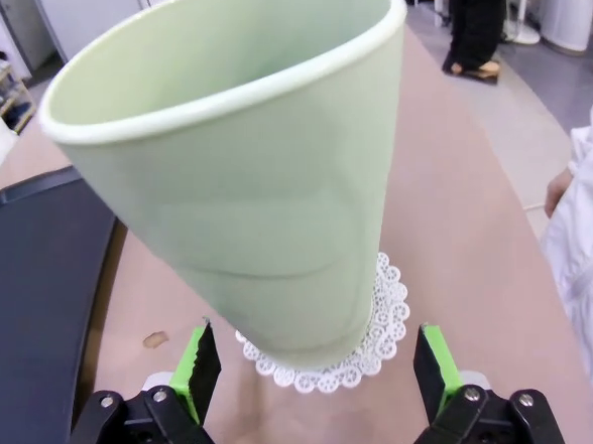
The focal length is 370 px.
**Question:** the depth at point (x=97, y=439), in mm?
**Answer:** Its depth is about 69 mm.

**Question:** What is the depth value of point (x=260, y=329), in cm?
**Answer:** Roughly 12.2 cm.

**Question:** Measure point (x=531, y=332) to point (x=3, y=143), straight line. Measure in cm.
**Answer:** My estimate is 81.6 cm.

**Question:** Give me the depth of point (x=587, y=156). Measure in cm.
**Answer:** Around 32.4 cm.

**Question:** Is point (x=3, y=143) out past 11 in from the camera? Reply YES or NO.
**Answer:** YES

